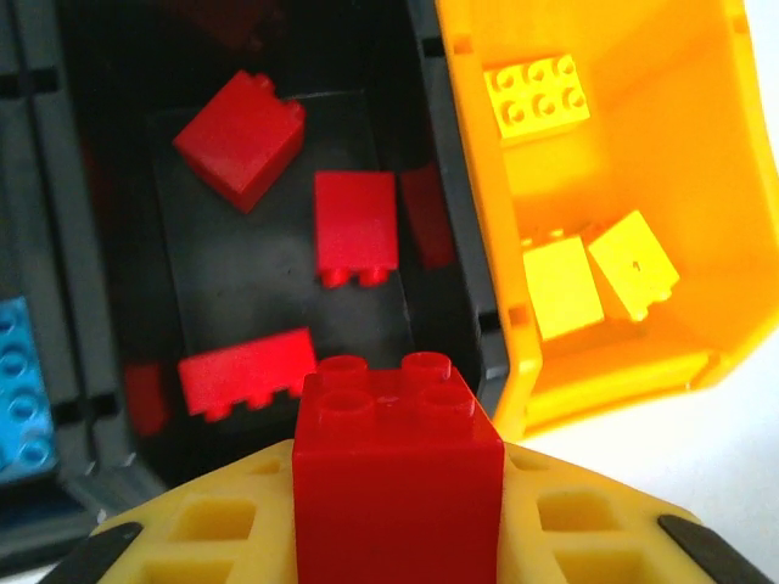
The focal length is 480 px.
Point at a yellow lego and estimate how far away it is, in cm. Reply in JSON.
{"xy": [537, 96], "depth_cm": 21.8}
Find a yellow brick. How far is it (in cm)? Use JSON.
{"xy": [561, 285], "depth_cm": 20.3}
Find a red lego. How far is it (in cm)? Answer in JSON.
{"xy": [398, 450], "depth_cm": 6.6}
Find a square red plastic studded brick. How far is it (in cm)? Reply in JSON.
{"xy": [353, 201], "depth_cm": 18.9}
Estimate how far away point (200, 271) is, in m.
0.206
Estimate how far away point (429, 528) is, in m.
0.069
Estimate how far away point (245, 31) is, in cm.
16.9
